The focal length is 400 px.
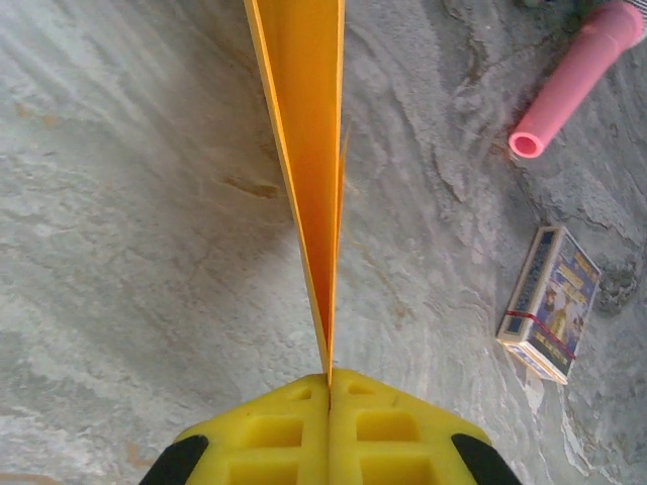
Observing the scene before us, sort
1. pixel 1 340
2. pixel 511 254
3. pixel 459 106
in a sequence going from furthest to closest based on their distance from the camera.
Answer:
pixel 511 254 > pixel 459 106 > pixel 1 340

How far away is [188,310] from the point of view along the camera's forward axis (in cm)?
16.0

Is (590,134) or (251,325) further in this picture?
(590,134)

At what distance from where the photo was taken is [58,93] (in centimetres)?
13.9

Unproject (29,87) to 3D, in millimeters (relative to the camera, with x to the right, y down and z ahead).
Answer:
(-102, -54, 135)

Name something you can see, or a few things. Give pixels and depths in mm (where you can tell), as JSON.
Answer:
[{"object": "pink microphone", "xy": [571, 85], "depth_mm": 259}, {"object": "folded orange paper", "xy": [304, 121]}, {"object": "small box", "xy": [548, 304], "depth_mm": 251}]

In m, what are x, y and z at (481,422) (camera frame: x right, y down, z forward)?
(0.098, 0.112, 0.245)

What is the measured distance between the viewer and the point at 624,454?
331mm

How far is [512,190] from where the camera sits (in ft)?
0.871

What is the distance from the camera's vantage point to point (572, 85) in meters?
0.259

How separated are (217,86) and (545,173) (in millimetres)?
238

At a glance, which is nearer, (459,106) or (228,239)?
(228,239)

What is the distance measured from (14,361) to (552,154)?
1.093ft

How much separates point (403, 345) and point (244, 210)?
0.113m

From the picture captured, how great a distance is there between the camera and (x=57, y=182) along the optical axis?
0.455ft

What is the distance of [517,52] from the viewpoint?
273mm

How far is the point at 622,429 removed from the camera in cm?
33.1

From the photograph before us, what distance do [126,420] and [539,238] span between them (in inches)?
10.45
